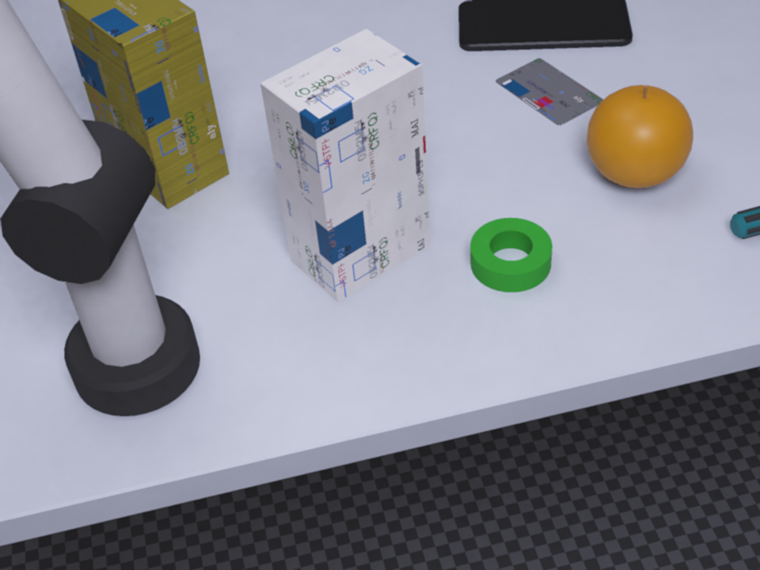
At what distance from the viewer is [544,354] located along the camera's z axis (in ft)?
2.582

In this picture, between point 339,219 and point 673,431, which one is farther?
point 673,431

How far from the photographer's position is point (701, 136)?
93.8 centimetres

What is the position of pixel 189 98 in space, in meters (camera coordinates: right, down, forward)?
(-0.147, -0.144, 0.871)

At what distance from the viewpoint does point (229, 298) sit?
844mm

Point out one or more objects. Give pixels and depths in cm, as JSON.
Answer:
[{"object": "box", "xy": [351, 161], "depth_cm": 75.6}]

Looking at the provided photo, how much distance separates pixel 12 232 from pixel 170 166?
24.5 centimetres

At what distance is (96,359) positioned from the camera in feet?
2.508

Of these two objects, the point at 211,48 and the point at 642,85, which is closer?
the point at 642,85

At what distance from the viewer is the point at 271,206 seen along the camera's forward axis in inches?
35.95

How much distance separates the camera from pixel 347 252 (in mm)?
808

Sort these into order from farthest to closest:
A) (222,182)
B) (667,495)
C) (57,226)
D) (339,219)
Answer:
(667,495), (222,182), (339,219), (57,226)

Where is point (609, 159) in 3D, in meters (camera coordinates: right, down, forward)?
(0.176, -0.096, 0.864)

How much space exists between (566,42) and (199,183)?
36.4cm

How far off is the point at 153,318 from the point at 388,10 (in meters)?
0.481

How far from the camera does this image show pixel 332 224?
0.780 m

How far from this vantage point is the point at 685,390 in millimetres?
1740

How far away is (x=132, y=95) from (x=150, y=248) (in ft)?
0.400
